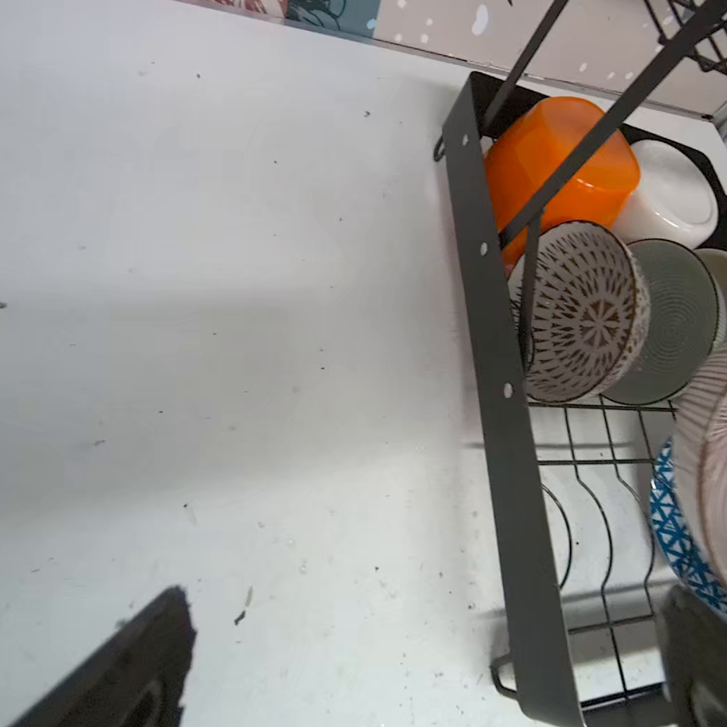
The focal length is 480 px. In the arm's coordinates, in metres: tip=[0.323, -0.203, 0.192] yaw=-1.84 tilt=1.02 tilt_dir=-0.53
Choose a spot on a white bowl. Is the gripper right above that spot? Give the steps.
White bowl: pixel (671, 203)
Where the gripper would land: (279, 616)
Gap right in the picture ≈ 0.270 m
Gap up in the picture ≈ 0.280 m
Picture right, in the arm's axes = (cos(yaw), sin(yaw)) = (cos(-1.84), sin(-1.84)) = (-0.266, -0.964)
Picture up, in the arm's axes = (-sin(yaw), cos(yaw)) = (0.964, -0.266)
Move = gap right × picture right + gap up × picture up = 0.270 × (-0.266, -0.964) + 0.280 × (0.964, -0.266) = (0.198, -0.335) m
Target = tip + move = (0.323, -0.203) + (0.198, -0.335) = (0.521, -0.538) m
Length of the move = √(0.198² + (-0.335)²) = 0.389 m
Lined up (within 0.02 m)? 0.389 ≥ 0.02, so no
